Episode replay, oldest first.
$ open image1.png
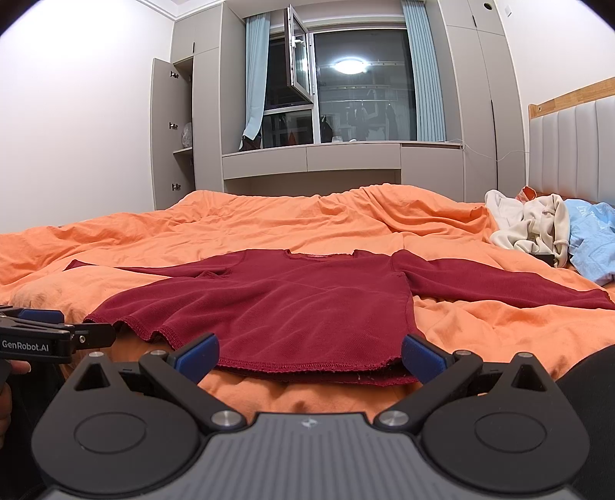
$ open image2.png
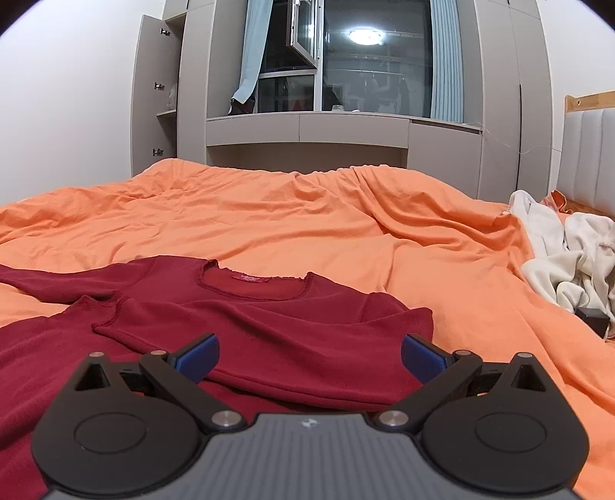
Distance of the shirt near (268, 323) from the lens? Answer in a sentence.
The camera depth at the shirt near (268, 323) is 30.7cm.

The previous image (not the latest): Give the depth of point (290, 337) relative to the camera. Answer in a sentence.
The depth of point (290, 337) is 25.1cm.

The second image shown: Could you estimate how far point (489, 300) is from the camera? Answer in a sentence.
The range from the camera to point (489, 300) is 32.0cm.

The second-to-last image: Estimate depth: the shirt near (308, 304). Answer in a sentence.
Along the camera's viewing axis, the shirt near (308, 304) is 32.3cm out.

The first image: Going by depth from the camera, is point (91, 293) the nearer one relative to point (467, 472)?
no

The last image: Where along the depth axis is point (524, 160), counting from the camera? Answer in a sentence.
Looking through the camera, point (524, 160) is about 134.9cm away.

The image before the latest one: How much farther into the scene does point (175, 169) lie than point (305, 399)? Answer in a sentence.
The additional distance from the camera to point (175, 169), beyond point (305, 399), is 209.6cm.

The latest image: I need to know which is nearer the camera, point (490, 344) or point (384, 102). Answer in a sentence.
Between point (490, 344) and point (384, 102), the one that comes first in depth is point (490, 344).

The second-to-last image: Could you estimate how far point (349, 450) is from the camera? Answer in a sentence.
Point (349, 450) has a depth from the camera of 4.6cm.

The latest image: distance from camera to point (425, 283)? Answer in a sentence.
The estimated depth of point (425, 283) from the camera is 39.3cm.

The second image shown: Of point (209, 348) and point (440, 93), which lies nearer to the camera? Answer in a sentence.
Between point (440, 93) and point (209, 348), the nearer to the camera turns out to be point (209, 348).

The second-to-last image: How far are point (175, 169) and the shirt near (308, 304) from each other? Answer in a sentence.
distance from point (175, 169) to the shirt near (308, 304) is roughly 250.2cm

